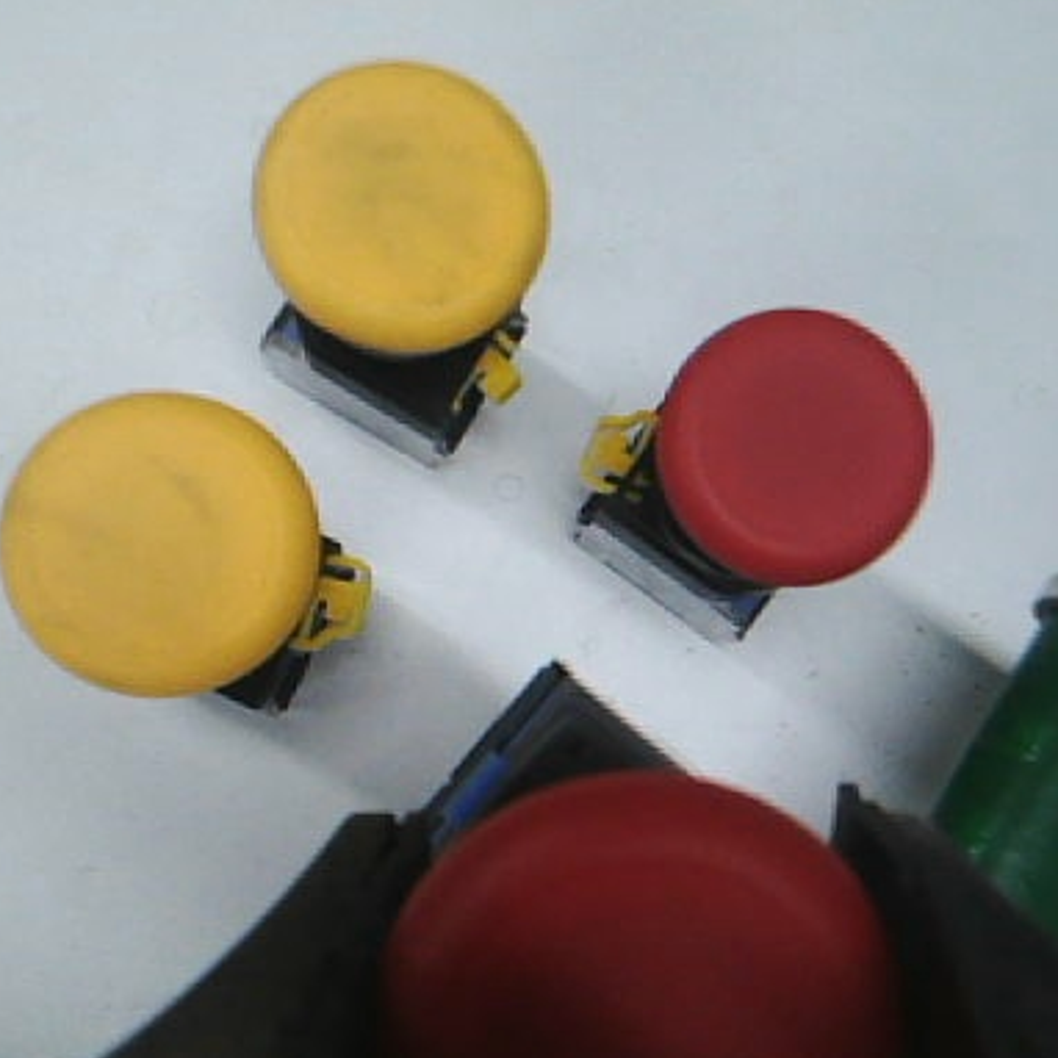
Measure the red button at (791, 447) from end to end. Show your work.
Physical size ≈ 3.8 cm
Endpoints: (657, 447), (931, 447)
Size in pixels = 931 − 657 = 274 px
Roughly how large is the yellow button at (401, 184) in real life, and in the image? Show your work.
Physical size ≈ 3.8 cm
Endpoints: (401, 62), (401, 353)
Size in pixels = 353 − 62 = 291 px
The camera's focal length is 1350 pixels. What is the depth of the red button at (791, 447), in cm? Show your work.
Distance = focal length × physical size ÷ size in pixels = 1350 × 3.8 ÷ 274 = 18.7 cm
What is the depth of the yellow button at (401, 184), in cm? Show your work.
Distance = focal length × physical size ÷ size in pixels = 1350 × 3.8 ÷ 291 = 17.6 cm
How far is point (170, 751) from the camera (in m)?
0.237
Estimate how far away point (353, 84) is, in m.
0.177
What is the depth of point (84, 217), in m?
0.244
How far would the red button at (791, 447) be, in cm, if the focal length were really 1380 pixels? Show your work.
Distance = focal length × physical size ÷ size in pixels = 1380 × 3.8 ÷ 274 = 19.1 cm
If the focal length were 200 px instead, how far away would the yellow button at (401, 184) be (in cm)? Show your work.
Distance = focal length × physical size ÷ size in pixels = 200 × 3.8 ÷ 291 = 2.6 cm
